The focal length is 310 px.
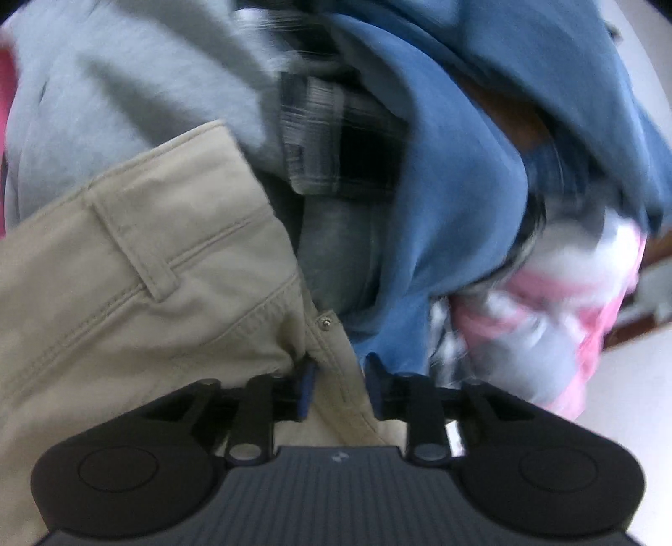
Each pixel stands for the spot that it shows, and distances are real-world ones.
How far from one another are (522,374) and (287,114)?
37.8 cm

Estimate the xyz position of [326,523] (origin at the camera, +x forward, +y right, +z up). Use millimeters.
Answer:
(41, -2, -40)

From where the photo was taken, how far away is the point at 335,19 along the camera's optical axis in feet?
0.383

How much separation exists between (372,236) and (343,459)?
0.117 m

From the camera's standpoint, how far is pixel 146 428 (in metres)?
0.060

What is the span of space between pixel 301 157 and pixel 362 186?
3.2 cm

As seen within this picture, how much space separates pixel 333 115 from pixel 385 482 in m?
0.141

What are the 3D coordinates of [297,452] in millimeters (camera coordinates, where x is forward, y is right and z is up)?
(60, -9, -36)

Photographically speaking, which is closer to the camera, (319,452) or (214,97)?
(319,452)

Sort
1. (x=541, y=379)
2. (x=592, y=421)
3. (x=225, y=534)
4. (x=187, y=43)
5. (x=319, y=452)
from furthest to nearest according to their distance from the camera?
(x=592, y=421) → (x=541, y=379) → (x=187, y=43) → (x=319, y=452) → (x=225, y=534)

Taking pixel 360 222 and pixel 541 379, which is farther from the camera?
pixel 541 379

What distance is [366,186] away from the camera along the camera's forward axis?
14.3 cm

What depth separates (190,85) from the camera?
0.102 metres

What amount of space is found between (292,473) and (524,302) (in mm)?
365

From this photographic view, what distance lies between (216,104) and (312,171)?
0.179ft

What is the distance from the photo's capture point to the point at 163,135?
0.100m

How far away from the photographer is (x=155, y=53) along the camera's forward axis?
0.089 metres

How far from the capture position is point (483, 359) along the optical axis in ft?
1.181

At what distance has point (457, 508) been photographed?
4.2 cm

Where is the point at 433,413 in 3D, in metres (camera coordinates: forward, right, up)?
(0.077, 0.025, -0.034)

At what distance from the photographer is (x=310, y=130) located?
0.423ft

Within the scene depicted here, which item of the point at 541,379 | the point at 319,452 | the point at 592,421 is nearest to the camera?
the point at 319,452
